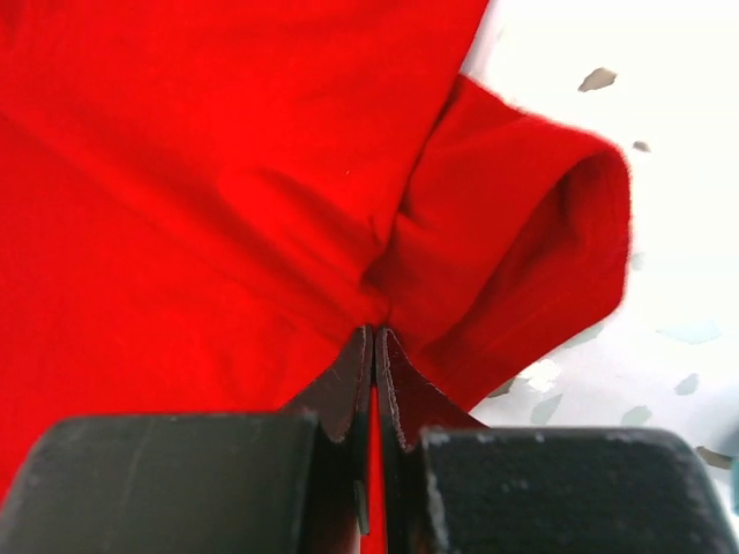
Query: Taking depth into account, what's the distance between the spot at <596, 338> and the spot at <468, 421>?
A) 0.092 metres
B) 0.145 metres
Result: A)
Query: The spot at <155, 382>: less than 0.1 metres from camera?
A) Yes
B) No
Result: B)
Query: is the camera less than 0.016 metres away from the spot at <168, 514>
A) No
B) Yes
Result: A)
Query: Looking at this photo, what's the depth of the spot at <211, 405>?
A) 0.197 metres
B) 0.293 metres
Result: A)
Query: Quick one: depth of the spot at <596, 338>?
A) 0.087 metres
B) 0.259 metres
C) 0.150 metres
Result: C)
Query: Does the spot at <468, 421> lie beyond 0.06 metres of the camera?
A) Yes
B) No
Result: A)
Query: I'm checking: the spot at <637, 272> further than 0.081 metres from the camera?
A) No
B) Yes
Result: B)
